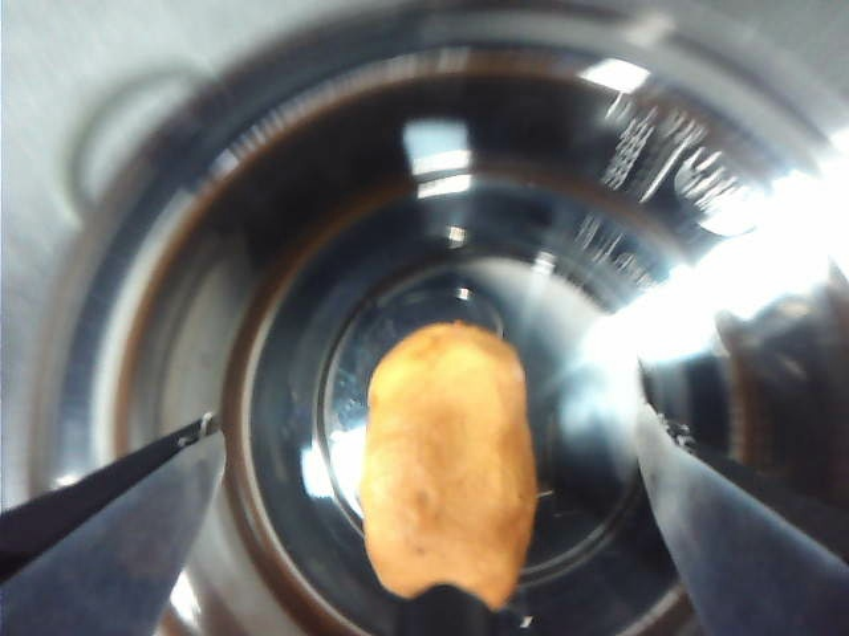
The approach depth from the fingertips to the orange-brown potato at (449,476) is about 1.0 cm.
